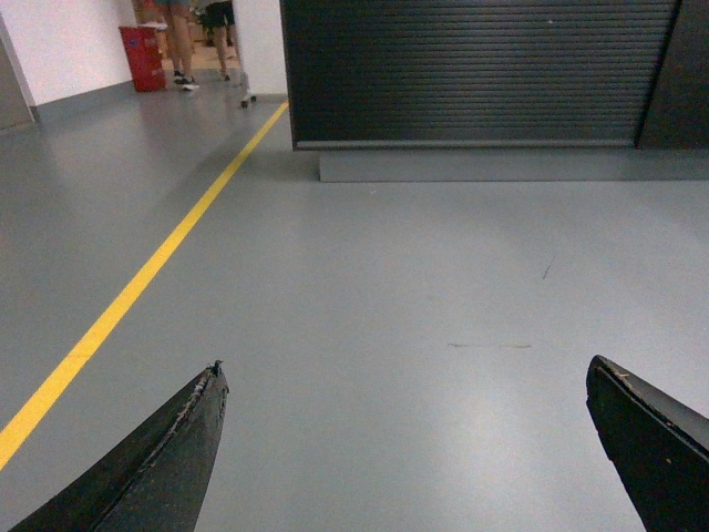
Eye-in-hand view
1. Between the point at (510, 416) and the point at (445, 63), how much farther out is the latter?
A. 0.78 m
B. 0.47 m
A. 0.78 m
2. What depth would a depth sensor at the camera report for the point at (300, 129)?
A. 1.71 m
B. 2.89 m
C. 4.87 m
A. 1.71 m
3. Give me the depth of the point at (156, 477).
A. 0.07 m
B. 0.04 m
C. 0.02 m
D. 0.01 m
A. 0.07 m
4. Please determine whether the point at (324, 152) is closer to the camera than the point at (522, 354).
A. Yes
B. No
B. No
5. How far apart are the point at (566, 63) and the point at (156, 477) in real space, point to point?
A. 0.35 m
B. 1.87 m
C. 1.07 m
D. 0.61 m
B. 1.87 m
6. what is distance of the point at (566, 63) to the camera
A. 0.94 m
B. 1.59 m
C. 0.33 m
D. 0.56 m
B. 1.59 m
